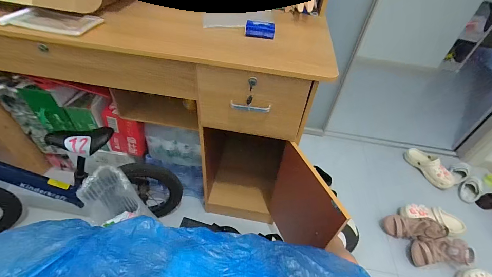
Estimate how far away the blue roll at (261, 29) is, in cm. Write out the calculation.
Edges: (244, 27), (275, 31)
True span ≈ 7.6 cm
Apparent span = sqrt((275 - 244)^2 + (31 - 27)^2) = 31 px
Focal length ≈ 240 px
Depth = focal length * true span / apparent span = 240 * 7.6 / 31 = 58.8 cm
